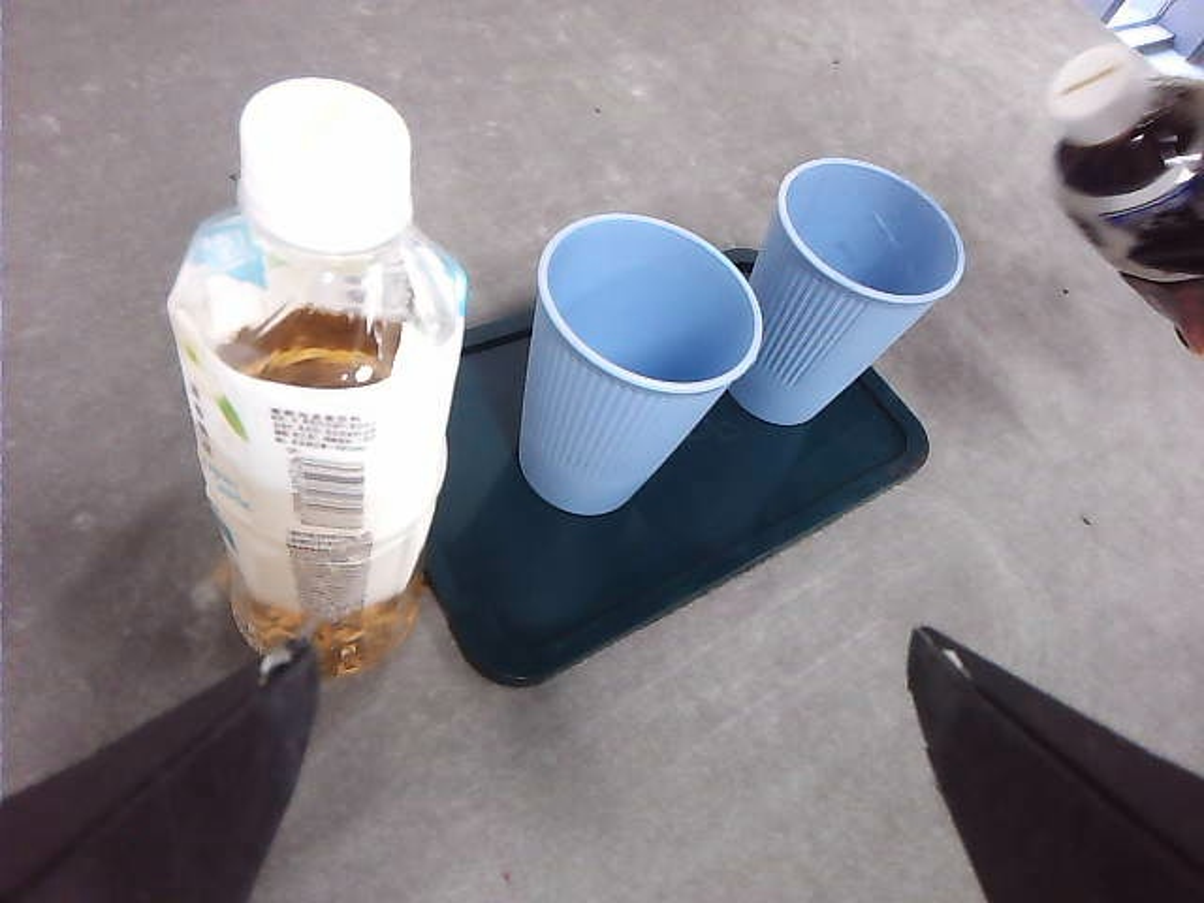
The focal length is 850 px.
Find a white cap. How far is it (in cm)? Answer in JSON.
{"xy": [324, 179], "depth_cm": 15.6}
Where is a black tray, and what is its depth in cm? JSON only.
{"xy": [537, 584], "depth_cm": 34.7}
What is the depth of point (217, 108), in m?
0.448
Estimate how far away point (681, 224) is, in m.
0.499
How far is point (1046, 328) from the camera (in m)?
0.537
